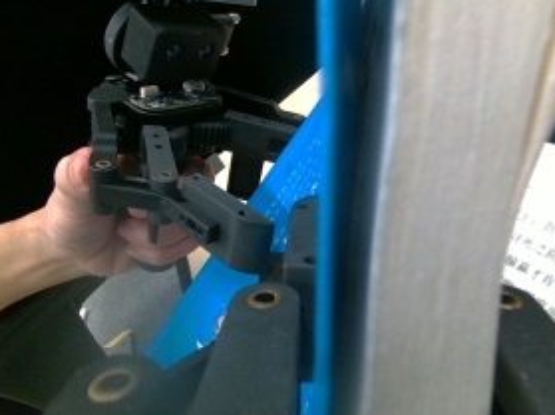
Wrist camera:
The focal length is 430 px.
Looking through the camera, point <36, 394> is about 427 mm away.
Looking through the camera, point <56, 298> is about 395 mm away.
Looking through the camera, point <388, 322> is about 54 mm away.
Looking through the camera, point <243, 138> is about 232 mm away.
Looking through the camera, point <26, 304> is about 389 mm away.
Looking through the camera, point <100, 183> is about 161 mm away.
